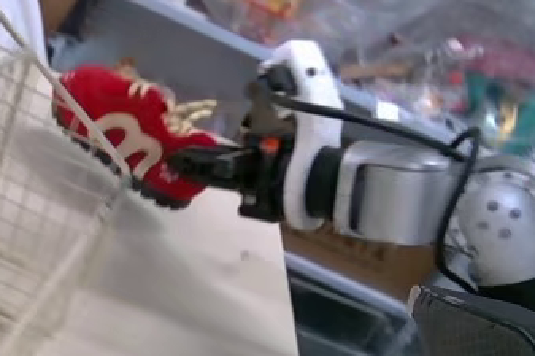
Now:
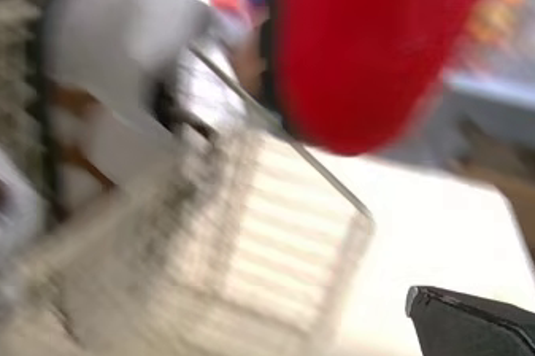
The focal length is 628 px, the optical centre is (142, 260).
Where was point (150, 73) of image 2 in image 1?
out of view
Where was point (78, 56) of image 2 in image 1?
out of view
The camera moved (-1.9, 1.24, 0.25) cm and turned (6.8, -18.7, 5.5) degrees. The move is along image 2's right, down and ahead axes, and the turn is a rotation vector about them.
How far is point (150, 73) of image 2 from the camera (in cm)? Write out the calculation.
Same point in image 1: out of view, so can't triangulate
Depth by eye ≈ 22.2 cm
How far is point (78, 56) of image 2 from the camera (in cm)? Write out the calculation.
Same point in image 1: out of view, so can't triangulate
Depth by eye ≈ 22.8 cm
